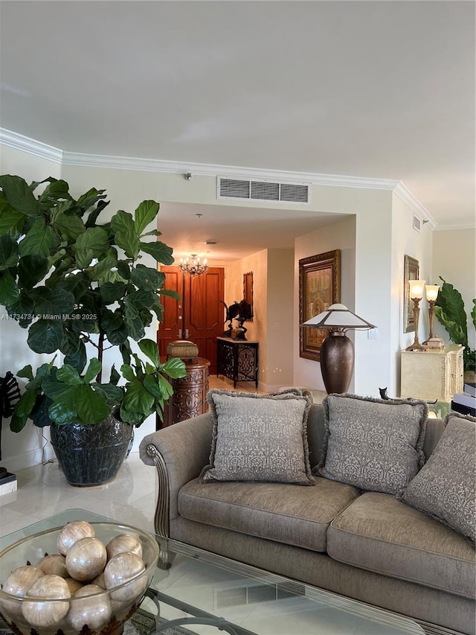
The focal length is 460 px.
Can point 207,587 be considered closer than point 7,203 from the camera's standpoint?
Yes

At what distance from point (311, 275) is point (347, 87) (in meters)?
3.08

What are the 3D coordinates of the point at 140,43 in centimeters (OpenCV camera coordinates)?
(-51, -141, 239)

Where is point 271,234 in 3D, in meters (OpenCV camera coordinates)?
(0.44, -1.09, 6.13)

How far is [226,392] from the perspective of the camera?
2613mm

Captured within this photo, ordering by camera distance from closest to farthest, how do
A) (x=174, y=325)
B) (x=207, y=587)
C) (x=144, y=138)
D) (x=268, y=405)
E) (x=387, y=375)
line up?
(x=207, y=587), (x=268, y=405), (x=144, y=138), (x=387, y=375), (x=174, y=325)

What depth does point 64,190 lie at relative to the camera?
341cm

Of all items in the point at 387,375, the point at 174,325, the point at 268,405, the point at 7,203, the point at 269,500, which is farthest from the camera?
the point at 174,325

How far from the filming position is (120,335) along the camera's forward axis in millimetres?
3330

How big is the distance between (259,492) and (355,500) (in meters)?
0.44

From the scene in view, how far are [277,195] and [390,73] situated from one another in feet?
6.72

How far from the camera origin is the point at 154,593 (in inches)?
60.7

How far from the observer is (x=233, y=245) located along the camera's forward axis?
7.19 m

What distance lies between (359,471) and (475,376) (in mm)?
5364

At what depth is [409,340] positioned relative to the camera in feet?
18.7

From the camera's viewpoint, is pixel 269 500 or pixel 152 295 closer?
pixel 269 500

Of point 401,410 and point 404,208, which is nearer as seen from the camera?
point 401,410

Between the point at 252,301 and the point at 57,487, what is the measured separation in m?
5.38

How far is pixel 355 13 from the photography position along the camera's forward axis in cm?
214

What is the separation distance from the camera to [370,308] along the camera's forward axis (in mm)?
4867

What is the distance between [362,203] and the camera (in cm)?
484

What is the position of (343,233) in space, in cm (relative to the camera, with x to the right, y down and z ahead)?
(116, -92, 505)

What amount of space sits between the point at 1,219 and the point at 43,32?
1.22 m
